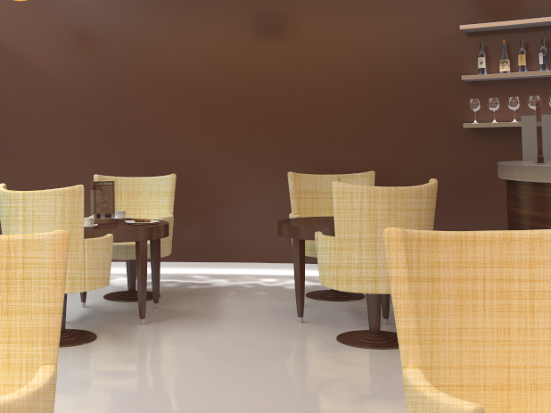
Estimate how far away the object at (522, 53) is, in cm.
682.3
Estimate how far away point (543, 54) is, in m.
6.69
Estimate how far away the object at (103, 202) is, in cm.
593.4
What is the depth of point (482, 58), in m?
6.95
